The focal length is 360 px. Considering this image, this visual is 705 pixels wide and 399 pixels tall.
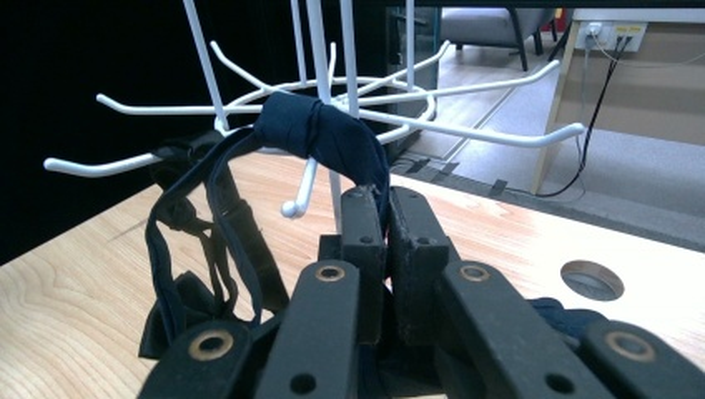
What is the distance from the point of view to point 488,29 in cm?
275.9

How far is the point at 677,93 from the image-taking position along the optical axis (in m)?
1.10

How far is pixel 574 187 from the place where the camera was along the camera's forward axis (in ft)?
5.18

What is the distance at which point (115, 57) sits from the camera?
1.01 m

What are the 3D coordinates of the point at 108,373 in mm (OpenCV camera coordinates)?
(-195, 140, 288)

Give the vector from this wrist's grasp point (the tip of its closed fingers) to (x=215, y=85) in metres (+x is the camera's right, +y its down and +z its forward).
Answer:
(-0.067, -0.055, 0.040)

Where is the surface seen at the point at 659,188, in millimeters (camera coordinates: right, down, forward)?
(1303, -44, 1520)

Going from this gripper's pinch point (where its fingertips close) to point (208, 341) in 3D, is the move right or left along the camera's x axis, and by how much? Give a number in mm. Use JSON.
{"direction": "left", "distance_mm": 32}

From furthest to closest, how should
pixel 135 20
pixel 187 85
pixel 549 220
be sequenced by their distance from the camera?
pixel 187 85 > pixel 135 20 > pixel 549 220

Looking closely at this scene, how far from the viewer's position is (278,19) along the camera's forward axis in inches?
52.58

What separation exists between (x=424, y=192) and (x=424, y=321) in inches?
15.35

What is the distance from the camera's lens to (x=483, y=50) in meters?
3.45

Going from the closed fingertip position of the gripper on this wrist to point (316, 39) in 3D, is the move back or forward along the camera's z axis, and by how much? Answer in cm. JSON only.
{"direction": "forward", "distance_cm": 4.3}

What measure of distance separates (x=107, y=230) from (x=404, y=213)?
47.9cm

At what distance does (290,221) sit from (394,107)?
1268mm

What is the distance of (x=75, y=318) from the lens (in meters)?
0.34

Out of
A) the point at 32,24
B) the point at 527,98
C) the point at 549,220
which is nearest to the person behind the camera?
the point at 549,220

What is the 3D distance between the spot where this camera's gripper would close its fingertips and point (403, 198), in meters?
0.01

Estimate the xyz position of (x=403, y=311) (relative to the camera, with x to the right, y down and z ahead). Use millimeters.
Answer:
(11, 25, 80)

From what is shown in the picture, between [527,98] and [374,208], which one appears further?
[527,98]

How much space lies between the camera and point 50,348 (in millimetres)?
312

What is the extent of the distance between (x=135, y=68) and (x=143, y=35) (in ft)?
0.33

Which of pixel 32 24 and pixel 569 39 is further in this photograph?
pixel 569 39

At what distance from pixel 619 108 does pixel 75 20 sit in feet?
5.34

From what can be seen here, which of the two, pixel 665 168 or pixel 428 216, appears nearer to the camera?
pixel 428 216

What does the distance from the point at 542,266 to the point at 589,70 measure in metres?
1.13

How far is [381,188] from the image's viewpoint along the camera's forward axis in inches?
4.37
